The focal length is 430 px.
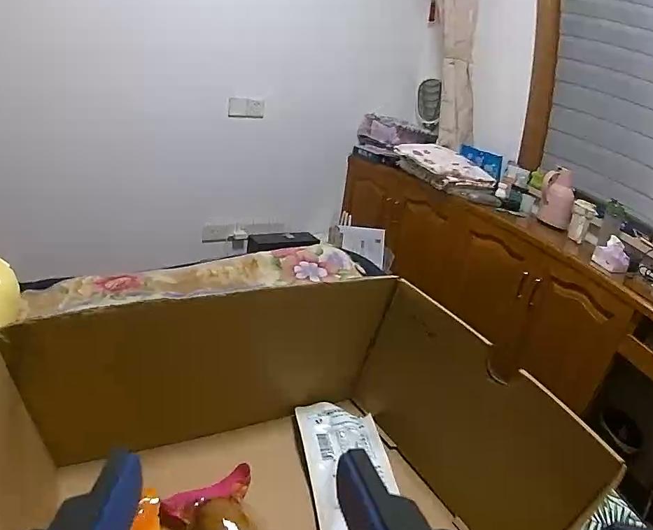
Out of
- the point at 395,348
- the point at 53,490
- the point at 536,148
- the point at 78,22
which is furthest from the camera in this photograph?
the point at 536,148

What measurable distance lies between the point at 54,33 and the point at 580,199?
6.982 ft

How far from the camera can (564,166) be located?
1717mm

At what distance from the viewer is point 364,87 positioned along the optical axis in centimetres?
214.9

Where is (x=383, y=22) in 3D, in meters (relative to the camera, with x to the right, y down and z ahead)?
(0.361, -1.316, 2.044)

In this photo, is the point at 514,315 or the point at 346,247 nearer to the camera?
the point at 514,315

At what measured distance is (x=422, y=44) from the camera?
7.246ft

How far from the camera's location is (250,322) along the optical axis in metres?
0.292

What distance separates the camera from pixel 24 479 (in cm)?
15.8

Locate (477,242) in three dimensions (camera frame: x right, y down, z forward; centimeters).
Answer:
(59.4, -10.7, 162.0)

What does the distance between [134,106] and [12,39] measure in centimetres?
61.4

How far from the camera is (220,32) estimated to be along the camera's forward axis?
165.5 centimetres

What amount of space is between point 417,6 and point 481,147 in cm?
90.9

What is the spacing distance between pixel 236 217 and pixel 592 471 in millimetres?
1994

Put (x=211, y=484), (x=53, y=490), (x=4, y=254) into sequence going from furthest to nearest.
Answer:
(x=4, y=254)
(x=211, y=484)
(x=53, y=490)

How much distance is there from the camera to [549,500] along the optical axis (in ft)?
0.738

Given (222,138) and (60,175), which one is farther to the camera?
(222,138)

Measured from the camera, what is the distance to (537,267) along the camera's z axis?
1394 mm

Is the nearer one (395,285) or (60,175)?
(395,285)

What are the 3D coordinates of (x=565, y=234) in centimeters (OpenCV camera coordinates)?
(97.1, -16.5, 154.7)

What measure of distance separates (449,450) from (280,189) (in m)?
1.943

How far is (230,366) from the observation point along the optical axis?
0.971ft

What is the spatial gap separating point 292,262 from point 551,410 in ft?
3.630
